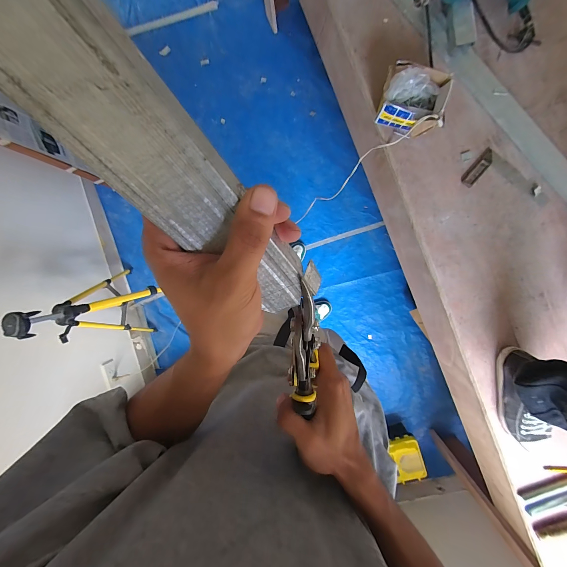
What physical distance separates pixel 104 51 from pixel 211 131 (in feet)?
5.011

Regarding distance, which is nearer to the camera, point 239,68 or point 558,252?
point 558,252

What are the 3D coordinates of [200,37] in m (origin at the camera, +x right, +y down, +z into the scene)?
(-0.438, -1.304, 1.395)

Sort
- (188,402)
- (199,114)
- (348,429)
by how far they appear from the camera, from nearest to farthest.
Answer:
(188,402)
(348,429)
(199,114)

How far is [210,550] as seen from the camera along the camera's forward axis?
7.26 inches

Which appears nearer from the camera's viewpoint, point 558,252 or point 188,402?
point 188,402

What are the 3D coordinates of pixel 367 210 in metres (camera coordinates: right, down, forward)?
(0.438, -0.382, 1.370)

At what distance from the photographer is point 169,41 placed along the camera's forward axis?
1.382 meters

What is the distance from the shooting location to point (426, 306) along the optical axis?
85.5 centimetres

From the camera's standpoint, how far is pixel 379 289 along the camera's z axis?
1.414 meters

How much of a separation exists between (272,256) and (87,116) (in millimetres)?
106

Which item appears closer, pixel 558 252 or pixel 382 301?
pixel 558 252

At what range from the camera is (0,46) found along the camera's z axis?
9.0 cm

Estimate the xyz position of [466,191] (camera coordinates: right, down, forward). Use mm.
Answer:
(479, -241, 687)

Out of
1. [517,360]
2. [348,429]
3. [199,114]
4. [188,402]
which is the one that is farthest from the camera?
[199,114]

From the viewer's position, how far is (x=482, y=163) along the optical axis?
2.236 feet

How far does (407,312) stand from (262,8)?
1.756 m

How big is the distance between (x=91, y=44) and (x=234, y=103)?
1.608m

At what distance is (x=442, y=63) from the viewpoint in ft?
2.177

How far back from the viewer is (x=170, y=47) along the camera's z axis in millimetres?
1385

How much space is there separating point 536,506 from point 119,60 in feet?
3.904

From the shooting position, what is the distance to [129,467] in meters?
0.225

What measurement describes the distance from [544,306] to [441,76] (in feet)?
2.075
